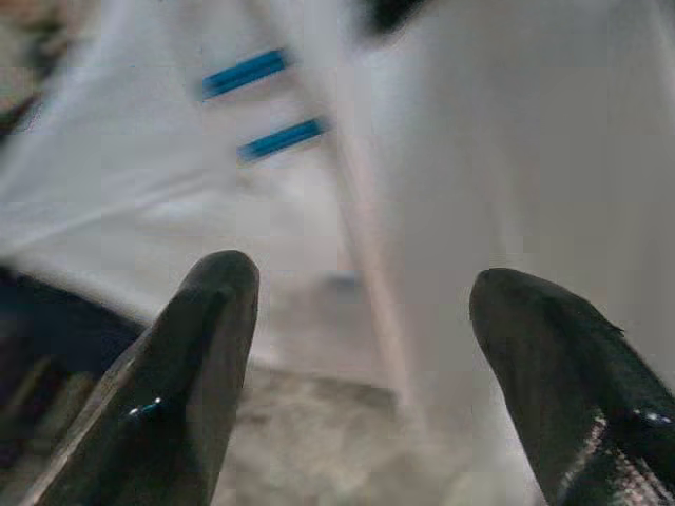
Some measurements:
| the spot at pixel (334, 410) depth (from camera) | 94.1 centimeters |
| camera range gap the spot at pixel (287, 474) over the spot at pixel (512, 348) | 83.2 centimeters |
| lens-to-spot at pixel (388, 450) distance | 85.8 centimeters |
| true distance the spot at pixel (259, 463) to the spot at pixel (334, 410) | 21.6 centimeters |
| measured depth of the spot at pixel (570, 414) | 6.5 centimeters |
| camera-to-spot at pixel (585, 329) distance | 6.8 centimeters |
